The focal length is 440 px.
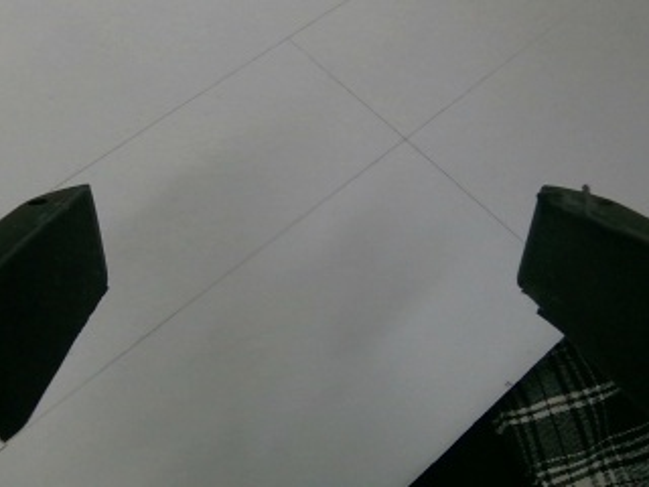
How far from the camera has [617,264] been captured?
0.073m

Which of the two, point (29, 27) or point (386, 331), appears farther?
point (29, 27)

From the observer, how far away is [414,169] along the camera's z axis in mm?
211

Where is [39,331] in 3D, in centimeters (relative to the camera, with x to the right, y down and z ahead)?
(-4.6, 1.4, 6.7)

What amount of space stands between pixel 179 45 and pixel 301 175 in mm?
113

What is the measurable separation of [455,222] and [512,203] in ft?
0.090

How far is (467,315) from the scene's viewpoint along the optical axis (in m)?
0.184

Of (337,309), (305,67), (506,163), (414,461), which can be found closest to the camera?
(414,461)

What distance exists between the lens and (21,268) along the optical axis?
63 millimetres

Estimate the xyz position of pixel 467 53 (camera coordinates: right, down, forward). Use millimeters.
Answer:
(75, -100, 239)

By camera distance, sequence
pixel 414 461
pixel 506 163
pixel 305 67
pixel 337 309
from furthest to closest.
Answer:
pixel 305 67
pixel 506 163
pixel 337 309
pixel 414 461

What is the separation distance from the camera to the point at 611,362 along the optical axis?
0.076 meters

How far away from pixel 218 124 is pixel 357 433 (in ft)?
0.519

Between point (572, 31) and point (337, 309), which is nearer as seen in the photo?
point (337, 309)

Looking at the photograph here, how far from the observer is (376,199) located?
20.4 centimetres

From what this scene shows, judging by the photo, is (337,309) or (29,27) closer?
(337,309)

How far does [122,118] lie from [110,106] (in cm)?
1.2

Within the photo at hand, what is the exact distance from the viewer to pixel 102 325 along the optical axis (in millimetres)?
178

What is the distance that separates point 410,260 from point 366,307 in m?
0.029

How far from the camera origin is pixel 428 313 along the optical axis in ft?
0.603

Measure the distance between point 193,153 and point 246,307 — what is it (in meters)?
0.085

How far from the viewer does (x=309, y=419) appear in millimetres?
166

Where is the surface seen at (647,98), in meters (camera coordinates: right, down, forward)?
(0.156, -0.070, 0.227)
